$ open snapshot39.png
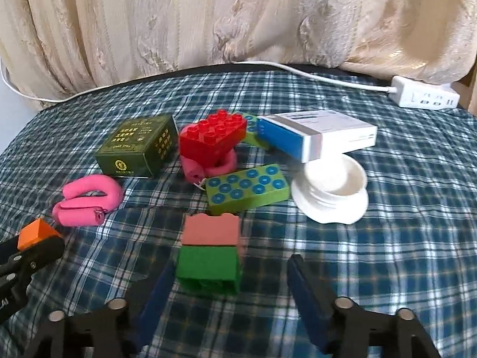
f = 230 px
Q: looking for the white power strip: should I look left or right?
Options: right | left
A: right
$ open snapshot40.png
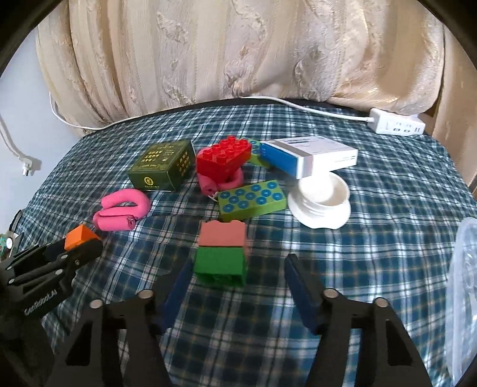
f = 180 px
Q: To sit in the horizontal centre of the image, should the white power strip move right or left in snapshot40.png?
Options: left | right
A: left
